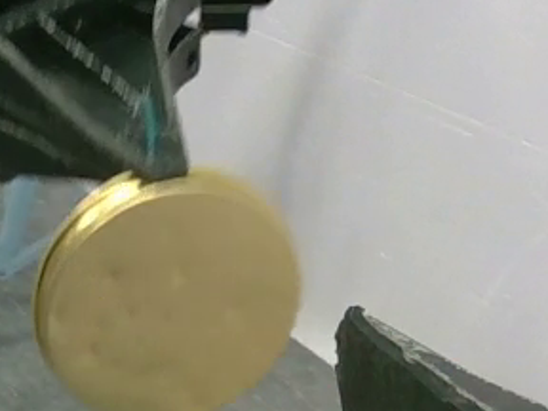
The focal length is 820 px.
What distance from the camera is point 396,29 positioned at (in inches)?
28.97

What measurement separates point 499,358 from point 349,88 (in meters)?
0.261

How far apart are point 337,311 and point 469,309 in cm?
12.2

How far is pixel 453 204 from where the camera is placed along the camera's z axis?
0.710m

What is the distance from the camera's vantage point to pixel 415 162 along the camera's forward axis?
72.8cm

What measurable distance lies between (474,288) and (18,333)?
36.6cm

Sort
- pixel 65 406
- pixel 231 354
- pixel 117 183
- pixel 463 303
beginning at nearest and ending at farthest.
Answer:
1. pixel 117 183
2. pixel 231 354
3. pixel 65 406
4. pixel 463 303

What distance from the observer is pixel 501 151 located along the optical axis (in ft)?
2.253

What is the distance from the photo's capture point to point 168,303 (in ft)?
0.799

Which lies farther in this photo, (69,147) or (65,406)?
(65,406)

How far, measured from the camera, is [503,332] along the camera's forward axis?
2.256 feet

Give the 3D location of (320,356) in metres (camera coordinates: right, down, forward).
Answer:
(0.040, 0.140, 0.777)

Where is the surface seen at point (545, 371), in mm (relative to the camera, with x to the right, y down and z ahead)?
(200, 127, 669)

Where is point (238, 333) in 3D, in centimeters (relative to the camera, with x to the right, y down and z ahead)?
(-1.2, 4.0, 25.9)

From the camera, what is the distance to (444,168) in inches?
28.15

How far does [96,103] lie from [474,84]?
0.494 metres

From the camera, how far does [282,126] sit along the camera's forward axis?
80.8cm

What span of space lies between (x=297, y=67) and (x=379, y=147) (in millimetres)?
115

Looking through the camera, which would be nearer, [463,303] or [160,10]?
[160,10]

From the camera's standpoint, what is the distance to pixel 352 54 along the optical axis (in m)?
0.761

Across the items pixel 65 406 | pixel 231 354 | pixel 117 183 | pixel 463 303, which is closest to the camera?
pixel 117 183

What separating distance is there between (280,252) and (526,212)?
1.520 ft
